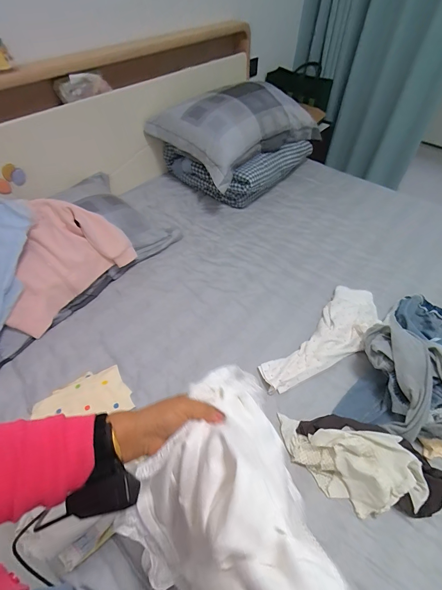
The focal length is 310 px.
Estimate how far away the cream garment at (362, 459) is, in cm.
65.1
